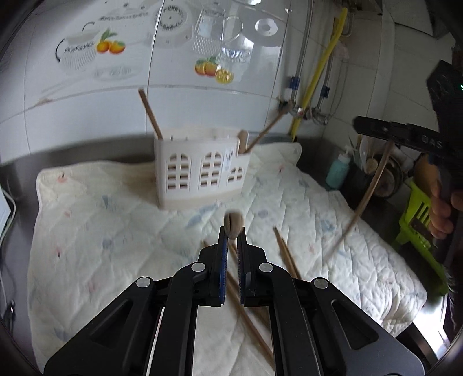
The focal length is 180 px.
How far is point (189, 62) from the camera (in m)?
0.310
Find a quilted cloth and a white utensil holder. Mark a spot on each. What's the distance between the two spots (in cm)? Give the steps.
Quilted cloth: pixel (102, 232), depth: about 24.0 cm
White utensil holder: pixel (200, 167), depth: about 31.3 cm
Offset in the image plane: about 20.4 cm
Depth offset = 31.3 - 24.0 = 7.3 cm
Distance = sqrt(offset in the image plane^2 + depth offset^2) = sqrt(20.4^2 + 7.3^2) = 21.7 cm
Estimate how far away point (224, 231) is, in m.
0.120
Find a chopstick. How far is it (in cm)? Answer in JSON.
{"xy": [156, 128], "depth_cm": 23.9}
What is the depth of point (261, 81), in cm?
41.5
